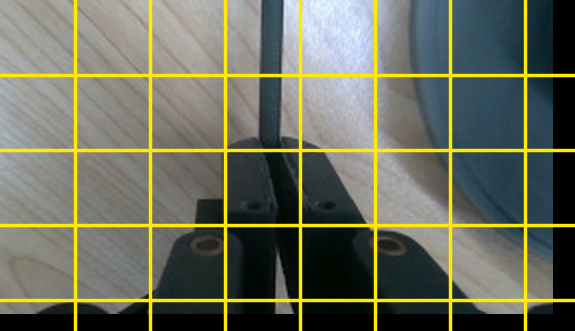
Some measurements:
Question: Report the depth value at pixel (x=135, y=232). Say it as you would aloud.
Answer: thirteen centimetres

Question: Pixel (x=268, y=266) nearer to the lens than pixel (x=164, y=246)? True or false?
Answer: true

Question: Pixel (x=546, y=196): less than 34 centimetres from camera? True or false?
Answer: true

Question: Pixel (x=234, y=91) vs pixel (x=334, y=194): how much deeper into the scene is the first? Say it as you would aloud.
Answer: five centimetres

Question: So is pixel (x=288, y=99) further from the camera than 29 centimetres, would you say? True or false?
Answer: false

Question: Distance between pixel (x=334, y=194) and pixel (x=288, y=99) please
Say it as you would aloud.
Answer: five centimetres

